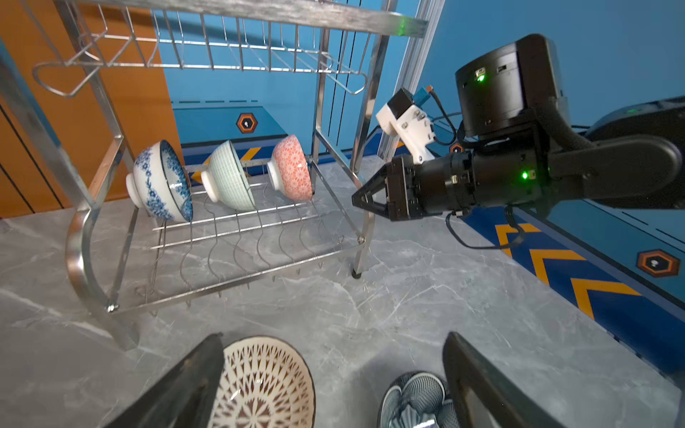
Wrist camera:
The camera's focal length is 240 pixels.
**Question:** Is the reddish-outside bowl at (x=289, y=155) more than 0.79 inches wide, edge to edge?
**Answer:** yes

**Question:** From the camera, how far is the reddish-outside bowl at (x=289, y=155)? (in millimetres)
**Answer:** It's roughly 394 millimetres from the lens.

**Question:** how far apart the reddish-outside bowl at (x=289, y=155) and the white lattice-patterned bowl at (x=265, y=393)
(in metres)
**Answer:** 0.303 metres

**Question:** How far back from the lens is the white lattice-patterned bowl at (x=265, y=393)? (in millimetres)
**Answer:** I'd say 266 millimetres.

